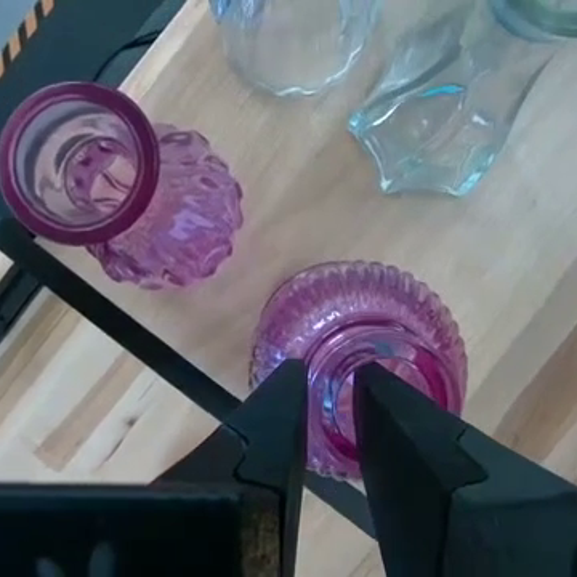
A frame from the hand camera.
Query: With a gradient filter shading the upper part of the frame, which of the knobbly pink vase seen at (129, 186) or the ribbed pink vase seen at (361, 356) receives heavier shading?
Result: the knobbly pink vase
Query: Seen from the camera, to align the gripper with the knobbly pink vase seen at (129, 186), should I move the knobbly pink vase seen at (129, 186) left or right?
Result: right
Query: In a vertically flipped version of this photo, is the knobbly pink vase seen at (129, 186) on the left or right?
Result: left
